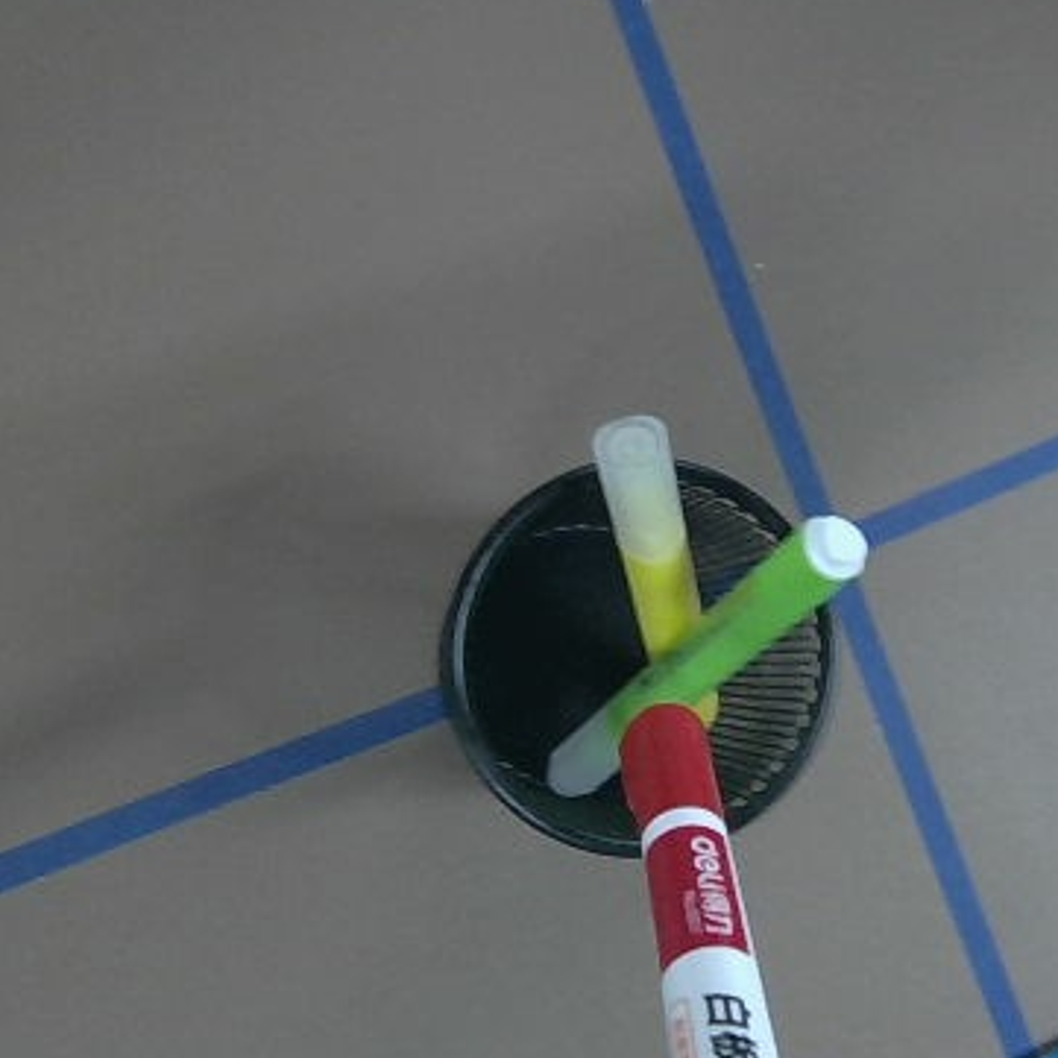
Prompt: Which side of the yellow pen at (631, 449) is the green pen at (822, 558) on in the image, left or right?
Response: right

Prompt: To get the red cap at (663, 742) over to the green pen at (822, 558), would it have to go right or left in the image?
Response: right

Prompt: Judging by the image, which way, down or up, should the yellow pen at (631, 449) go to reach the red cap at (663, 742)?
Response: down

